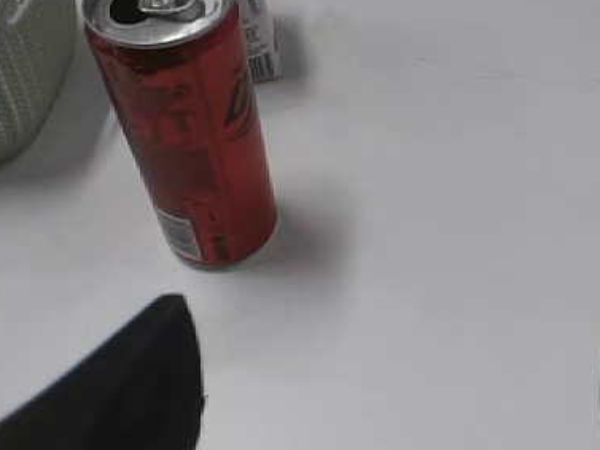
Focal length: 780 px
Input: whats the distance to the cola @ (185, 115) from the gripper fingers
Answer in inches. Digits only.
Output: 8
